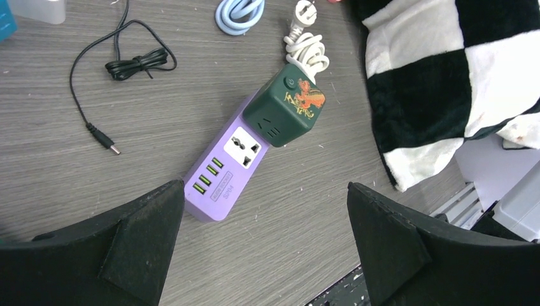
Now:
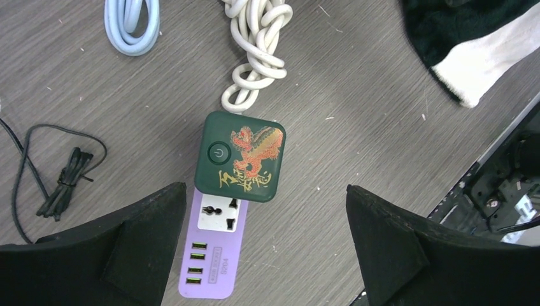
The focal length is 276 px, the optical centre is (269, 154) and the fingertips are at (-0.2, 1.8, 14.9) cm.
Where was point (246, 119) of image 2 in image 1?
[308, 78]
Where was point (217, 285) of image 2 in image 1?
[215, 204]
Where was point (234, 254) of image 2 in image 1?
[239, 186]
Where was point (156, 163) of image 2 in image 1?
[202, 98]
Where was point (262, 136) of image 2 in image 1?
[314, 91]
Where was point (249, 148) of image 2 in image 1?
[306, 93]
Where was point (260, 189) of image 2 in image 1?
[305, 118]
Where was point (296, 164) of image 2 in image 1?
[292, 161]
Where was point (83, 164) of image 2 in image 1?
[160, 60]
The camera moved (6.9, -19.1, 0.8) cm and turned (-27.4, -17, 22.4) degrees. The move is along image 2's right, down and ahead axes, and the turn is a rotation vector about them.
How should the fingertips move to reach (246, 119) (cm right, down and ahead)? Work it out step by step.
Match in image 1: (308, 78)
Lens distortion: small
Corrected for the turn = (308, 78) rotated by (27.4, 17, -22.4) degrees = (345, -151)
Disparity in y = -151 - 119 = -270 px
Pixels from centre = -151 - 154 = -305 px
Depth = (focal length * move down - pixels from centre * move ahead) / disparity = (276 * (-19.1) - (-305) * 0.8) / (-270) = (-5271.6 - (-244)) / (-270) = -5027.6 / (-270) = 18.6 cm
Right of the camera = (x - centre x) * depth / focal length = (246 - 269) * 18.6 / 276 = -1.6 cm
Down from the camera = (y - centre y) * depth / focal length = (119 - 154) * 18.6 / 276 = -2.4 cm
Offset = (right, down, depth) - fingertips = (-1.6, -2.4, 18.6) - (-0.2, 1.8, 14.9) = (-1.4, -4.2, 3.7) cm
Between the fingers? no
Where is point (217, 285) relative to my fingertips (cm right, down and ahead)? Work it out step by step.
Match in image 1: (215, 204)
Lens distortion: small
Corrected for the turn = (215, 204) rotated by (27.4, 17, -22.4) degrees = (294, 72)
Disparity in y = 72 - 285 = -213 px
Pixels from centre = 72 - 154 = -82 px
Depth = (focal length * move down - pixels from centre * move ahead) / disparity = (276 * (-19.1) - (-82) * 0.8) / (-213) = (-5271.6 - (-65.6)) / (-213) = -5206 / (-213) = 24.4 cm
Right of the camera ≈ -4.7 cm
Down from the camera ≈ 11.7 cm
Offset = (right, down, depth) - fingertips = (-4.7, 11.7, 24.4) - (-0.2, 1.8, 14.9) = (-4.5, 9.9, 9.5) cm
Between the fingers? no
